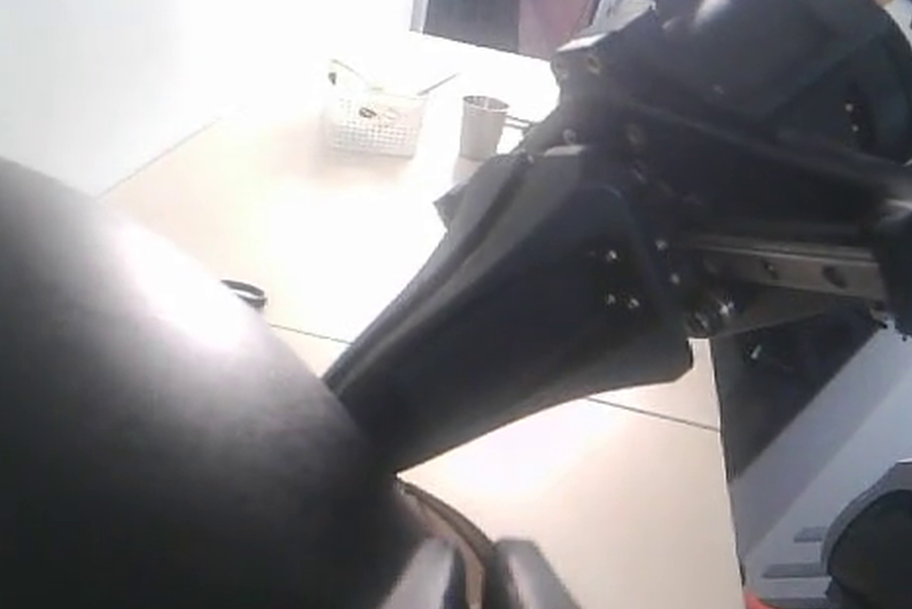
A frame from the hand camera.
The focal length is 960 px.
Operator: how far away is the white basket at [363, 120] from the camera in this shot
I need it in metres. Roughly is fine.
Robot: Roughly 1.19 metres.
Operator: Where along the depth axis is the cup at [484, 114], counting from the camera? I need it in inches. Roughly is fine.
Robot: Roughly 48 inches.
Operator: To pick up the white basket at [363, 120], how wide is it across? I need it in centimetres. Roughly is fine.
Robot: Roughly 7 centimetres.
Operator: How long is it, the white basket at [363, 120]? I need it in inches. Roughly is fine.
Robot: Roughly 5 inches.
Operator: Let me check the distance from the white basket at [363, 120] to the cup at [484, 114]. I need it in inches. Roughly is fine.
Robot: Roughly 6 inches.
